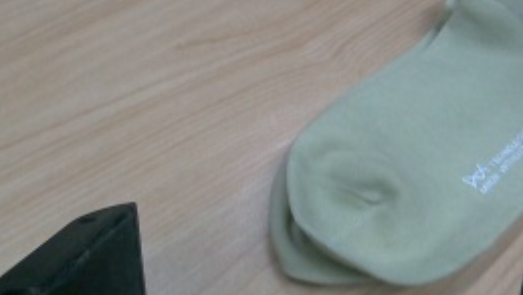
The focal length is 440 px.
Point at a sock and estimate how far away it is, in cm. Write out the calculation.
Pixel: (425, 160)
Endpoints: (381, 70), (518, 213)
Apparent span = √((518 − 381)² + (213 − 70)²) = 198 px
Physical span ≈ 8.5 cm
Distance from the camera = focal length × physical span / apparent span = 440 × 8.5 / 198 = 18.9 cm
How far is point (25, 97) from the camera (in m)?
0.18
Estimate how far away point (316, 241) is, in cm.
14.9
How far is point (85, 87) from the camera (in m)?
0.18
